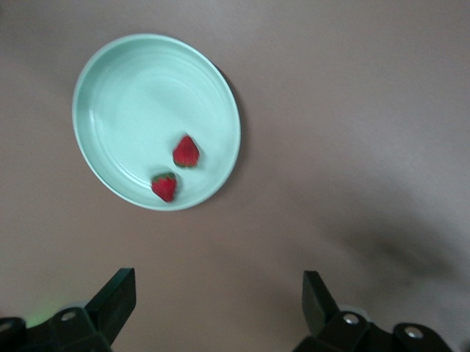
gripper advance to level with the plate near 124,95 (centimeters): 18.8
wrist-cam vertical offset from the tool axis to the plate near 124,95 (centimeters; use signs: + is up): 14.6
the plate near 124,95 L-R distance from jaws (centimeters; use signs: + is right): -12.5
